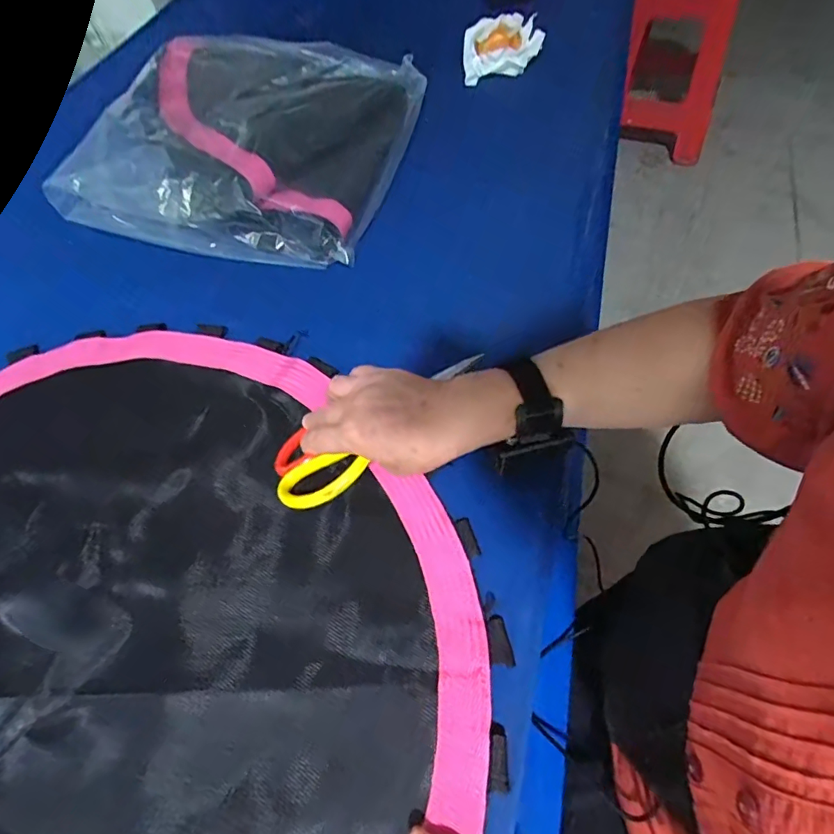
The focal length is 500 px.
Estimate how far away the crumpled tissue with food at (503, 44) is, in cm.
81.3
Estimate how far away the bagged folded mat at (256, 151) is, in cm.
69.1
